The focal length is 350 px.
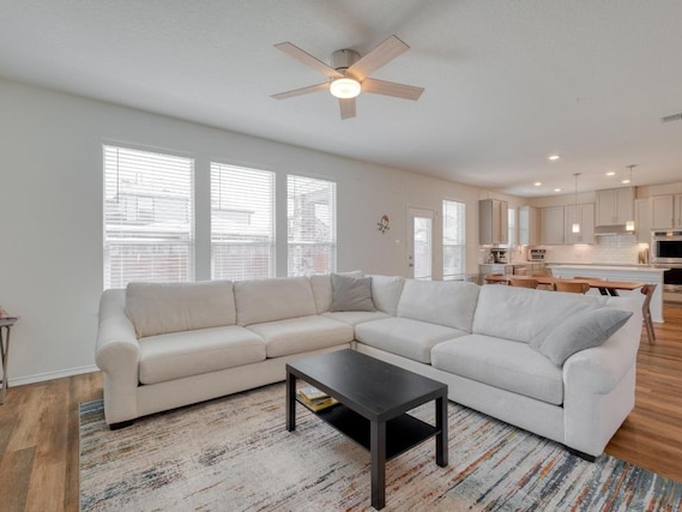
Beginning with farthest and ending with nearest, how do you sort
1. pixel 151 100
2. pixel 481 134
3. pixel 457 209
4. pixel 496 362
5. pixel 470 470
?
pixel 457 209 > pixel 481 134 > pixel 151 100 > pixel 496 362 > pixel 470 470

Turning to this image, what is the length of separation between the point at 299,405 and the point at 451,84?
300 centimetres

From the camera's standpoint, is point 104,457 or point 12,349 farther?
point 12,349

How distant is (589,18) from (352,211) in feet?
12.6

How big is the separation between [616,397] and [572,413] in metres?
0.40

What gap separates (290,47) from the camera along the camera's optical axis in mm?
2066

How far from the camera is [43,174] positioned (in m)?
3.25

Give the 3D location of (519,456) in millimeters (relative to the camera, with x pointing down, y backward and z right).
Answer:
(1178, -2040, 1052)

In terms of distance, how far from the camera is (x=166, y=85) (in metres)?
3.12

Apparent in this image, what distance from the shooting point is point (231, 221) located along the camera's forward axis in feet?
14.4

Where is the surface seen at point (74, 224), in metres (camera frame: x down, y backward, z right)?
(-0.31, -3.40, -2.59)

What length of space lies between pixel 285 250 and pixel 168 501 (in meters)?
3.39

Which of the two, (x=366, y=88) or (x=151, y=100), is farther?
(x=151, y=100)

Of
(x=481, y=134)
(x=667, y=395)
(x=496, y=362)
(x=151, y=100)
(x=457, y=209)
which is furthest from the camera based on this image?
(x=457, y=209)

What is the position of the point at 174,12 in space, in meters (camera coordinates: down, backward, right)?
(-1.51, -2.16, -1.04)

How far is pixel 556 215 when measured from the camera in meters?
9.27

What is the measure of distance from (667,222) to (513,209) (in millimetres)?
3053

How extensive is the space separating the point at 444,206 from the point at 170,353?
616cm

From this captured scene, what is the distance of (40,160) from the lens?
323 centimetres

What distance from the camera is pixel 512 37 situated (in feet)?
7.77

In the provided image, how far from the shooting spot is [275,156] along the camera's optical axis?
4.74 m

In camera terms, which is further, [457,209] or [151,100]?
[457,209]

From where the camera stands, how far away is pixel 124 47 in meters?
2.53
